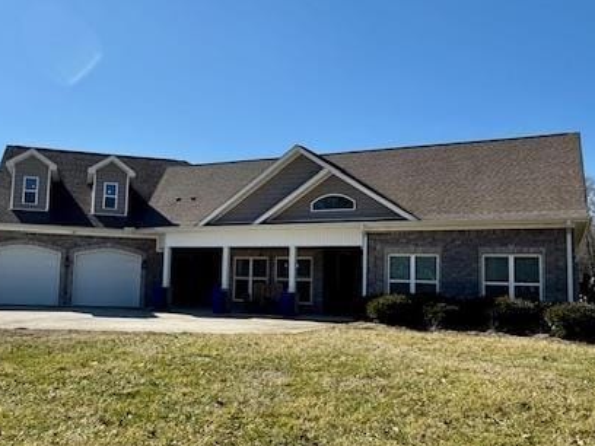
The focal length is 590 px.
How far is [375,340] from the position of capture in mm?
11972

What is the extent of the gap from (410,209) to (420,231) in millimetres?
819

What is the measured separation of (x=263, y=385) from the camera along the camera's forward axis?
24.4 ft

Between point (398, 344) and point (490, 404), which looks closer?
point (490, 404)

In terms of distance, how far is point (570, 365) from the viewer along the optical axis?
9.61 metres

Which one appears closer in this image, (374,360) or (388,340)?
(374,360)

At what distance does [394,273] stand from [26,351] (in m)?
12.0

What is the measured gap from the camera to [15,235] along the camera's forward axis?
21827 millimetres

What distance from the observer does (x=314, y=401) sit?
678cm

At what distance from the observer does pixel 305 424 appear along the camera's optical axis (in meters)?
5.96

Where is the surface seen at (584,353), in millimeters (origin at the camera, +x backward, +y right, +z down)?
(-11109, 5070, 2333)

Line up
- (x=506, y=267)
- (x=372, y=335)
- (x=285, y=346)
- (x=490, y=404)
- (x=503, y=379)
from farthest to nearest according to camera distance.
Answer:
(x=506, y=267) > (x=372, y=335) > (x=285, y=346) > (x=503, y=379) > (x=490, y=404)

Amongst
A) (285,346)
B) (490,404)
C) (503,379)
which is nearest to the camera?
(490,404)

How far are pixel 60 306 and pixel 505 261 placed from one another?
1532 cm

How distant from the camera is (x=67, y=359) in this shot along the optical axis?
8647 millimetres

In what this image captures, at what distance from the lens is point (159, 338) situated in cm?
1113

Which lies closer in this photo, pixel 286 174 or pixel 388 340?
pixel 388 340

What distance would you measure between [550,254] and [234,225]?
32.6 feet

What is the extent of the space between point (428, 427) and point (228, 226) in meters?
15.4

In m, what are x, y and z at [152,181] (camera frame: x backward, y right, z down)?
(-26.73, -6.68, -1.91)

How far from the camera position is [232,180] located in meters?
25.1

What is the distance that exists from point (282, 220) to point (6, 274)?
10827 millimetres

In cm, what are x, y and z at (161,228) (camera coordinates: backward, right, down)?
(-2216, -520, 20)
